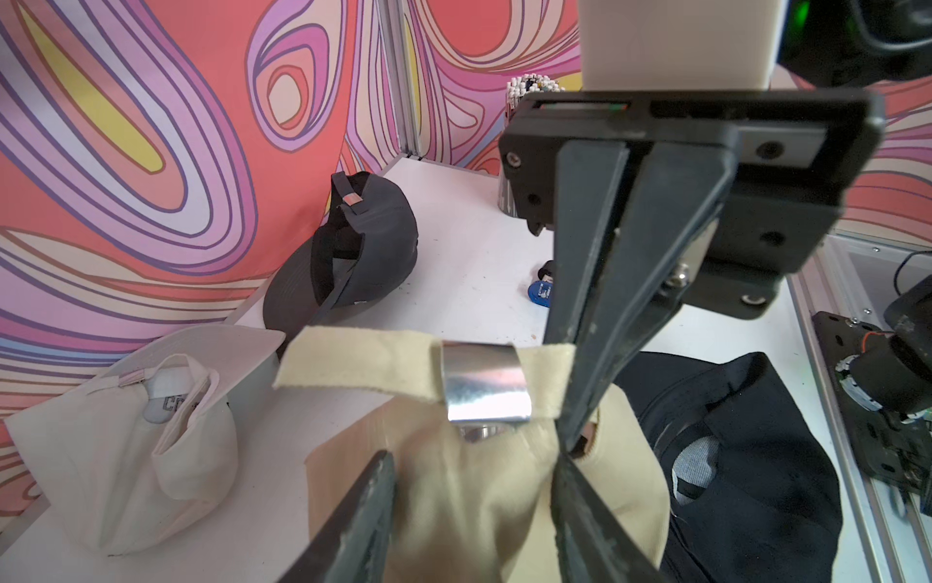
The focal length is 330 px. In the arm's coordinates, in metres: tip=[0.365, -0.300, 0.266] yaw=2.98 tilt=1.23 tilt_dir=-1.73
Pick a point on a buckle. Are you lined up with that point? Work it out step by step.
Buckle: pixel (484, 386)
Where the gripper would land if it went straight down: (468, 470)
Offset right in the picture ≈ 0.004 m
Offset up in the picture ≈ 0.009 m
Picture right, in the arm's axes = (cos(yaw), sin(yaw)) = (cos(2.98), sin(2.98)) = (-0.987, 0.161)
Picture up, in the arm's axes = (-sin(yaw), cos(yaw)) = (-0.161, -0.987)
Move = offset right × picture right + offset up × picture up = 0.004 × (-0.987, 0.161) + 0.009 × (-0.161, -0.987) = (-0.005, -0.008) m
Goal = tip + move = (0.365, -0.300) + (-0.005, -0.008) = (0.360, -0.308) m
Length of the move = √((-0.005)² + (-0.008)²) = 0.009 m
Lined up (within 0.02 m)? 0.009 < 0.02, so yes
